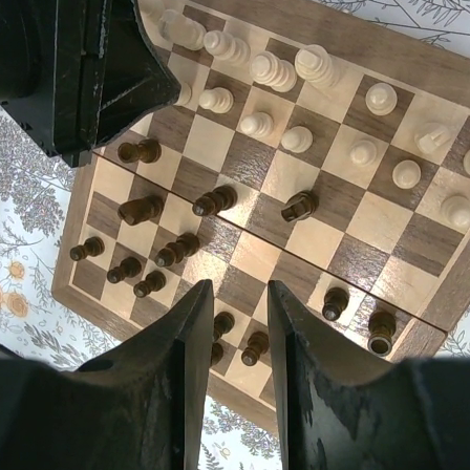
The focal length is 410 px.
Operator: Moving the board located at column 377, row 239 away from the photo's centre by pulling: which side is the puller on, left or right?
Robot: right
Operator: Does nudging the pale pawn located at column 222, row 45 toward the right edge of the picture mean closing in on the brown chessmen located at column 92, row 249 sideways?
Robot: no
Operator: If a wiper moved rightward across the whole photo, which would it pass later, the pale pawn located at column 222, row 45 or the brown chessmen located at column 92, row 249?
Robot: the pale pawn
